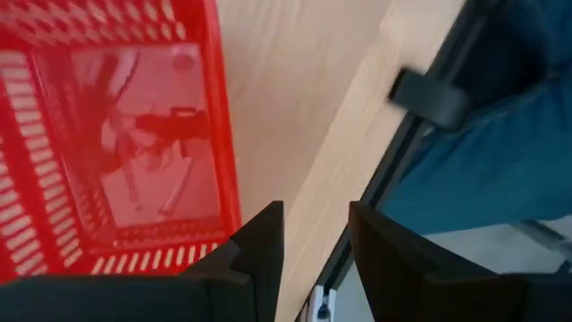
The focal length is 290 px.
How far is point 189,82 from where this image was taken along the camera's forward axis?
17.0 centimetres

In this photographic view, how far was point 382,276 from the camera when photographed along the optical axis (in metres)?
0.074

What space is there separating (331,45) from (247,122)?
0.232 feet

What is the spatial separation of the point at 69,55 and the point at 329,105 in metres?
0.151

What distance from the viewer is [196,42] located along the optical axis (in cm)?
16.4

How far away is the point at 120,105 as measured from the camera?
0.167 metres

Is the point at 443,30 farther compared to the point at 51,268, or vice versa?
the point at 443,30

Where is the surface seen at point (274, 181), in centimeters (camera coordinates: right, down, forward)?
(-0.9, 1.2, 19.8)

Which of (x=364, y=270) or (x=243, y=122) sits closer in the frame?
(x=364, y=270)

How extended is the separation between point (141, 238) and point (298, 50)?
0.159 m

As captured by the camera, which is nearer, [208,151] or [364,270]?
[364,270]

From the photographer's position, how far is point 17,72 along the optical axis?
0.153 m

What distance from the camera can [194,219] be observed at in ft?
0.640

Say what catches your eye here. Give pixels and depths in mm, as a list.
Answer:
- red perforated plastic basket (112,134): 171 mm

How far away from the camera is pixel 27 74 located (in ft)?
0.507

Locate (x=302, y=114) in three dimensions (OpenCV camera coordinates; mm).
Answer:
(9, -32, 188)

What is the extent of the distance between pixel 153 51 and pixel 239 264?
147 mm

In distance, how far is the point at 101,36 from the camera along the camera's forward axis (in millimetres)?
154
